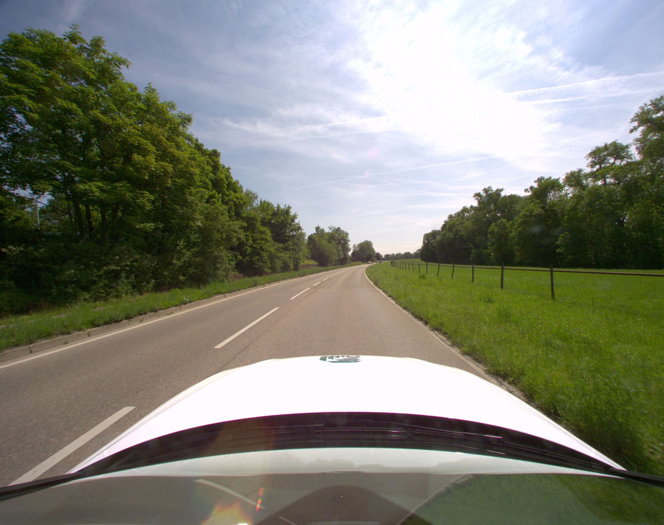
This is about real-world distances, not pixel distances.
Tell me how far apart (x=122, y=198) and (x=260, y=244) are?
52.5 feet

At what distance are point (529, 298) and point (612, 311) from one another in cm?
282

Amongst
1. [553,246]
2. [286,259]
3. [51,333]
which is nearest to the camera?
[51,333]

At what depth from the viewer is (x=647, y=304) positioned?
7.69m

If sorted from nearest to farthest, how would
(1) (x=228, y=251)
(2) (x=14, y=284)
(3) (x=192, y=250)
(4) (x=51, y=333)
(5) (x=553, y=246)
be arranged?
(4) (x=51, y=333), (2) (x=14, y=284), (3) (x=192, y=250), (1) (x=228, y=251), (5) (x=553, y=246)

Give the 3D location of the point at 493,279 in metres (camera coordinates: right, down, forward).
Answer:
(9.81, 1.15, 15.57)

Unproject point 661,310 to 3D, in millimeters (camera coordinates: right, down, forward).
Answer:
(8658, 1308, 6626)

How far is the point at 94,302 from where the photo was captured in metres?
9.49

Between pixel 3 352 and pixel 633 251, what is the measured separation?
77791 millimetres

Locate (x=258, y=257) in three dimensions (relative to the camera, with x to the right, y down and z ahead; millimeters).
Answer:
(-8147, -385, 25872)

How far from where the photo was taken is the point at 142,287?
1210 cm

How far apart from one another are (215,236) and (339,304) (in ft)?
39.9

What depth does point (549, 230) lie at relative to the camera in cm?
7303

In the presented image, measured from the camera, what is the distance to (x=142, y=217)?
39.5 feet

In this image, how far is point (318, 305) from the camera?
859 cm

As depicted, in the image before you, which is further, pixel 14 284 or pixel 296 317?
pixel 14 284

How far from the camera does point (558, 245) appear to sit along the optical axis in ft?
234

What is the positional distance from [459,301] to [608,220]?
225 feet

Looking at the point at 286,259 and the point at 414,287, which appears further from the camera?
the point at 286,259

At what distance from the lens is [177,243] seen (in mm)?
14839

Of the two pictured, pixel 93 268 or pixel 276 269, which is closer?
pixel 93 268

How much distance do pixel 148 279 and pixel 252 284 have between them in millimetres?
5056

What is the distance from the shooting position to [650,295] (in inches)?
368
